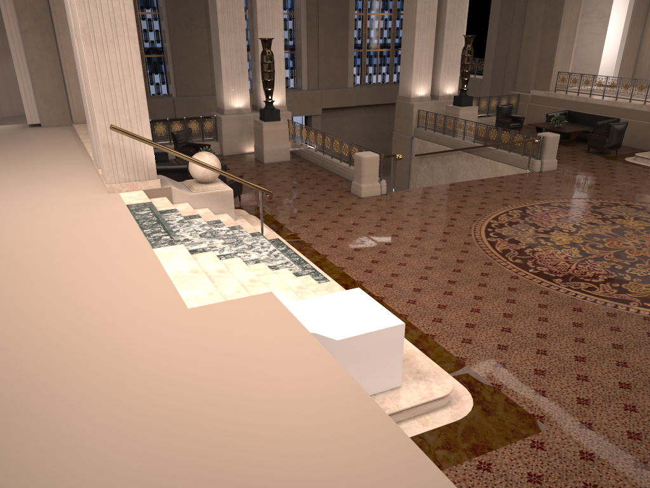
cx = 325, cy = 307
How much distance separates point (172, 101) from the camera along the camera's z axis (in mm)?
19897

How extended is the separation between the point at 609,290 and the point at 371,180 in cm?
526

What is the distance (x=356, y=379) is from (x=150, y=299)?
6.38 feet

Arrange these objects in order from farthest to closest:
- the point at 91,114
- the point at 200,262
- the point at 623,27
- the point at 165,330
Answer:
the point at 623,27 > the point at 91,114 > the point at 200,262 > the point at 165,330

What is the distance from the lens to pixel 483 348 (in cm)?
606

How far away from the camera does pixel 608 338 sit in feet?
20.5

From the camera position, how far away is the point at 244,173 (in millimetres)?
12953

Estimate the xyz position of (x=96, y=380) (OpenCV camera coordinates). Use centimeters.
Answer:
(-157, 49, 383)

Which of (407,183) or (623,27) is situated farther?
(623,27)

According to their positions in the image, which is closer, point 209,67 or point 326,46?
point 209,67

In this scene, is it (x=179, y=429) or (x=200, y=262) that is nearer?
(x=179, y=429)

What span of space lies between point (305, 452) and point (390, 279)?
187 inches

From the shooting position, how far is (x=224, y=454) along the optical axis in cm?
318

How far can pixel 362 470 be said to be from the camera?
306cm

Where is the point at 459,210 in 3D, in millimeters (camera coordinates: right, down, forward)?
(2513, -1838, 10469)

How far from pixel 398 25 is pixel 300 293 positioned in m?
21.1

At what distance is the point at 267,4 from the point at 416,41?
4607 millimetres

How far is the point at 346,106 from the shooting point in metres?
22.8

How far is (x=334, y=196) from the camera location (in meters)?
11.3

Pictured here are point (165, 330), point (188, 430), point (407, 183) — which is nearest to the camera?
point (188, 430)

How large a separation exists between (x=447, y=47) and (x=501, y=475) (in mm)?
15421

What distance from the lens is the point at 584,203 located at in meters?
10.9

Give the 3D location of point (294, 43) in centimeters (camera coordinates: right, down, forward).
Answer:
(-118, -1033, 2185)
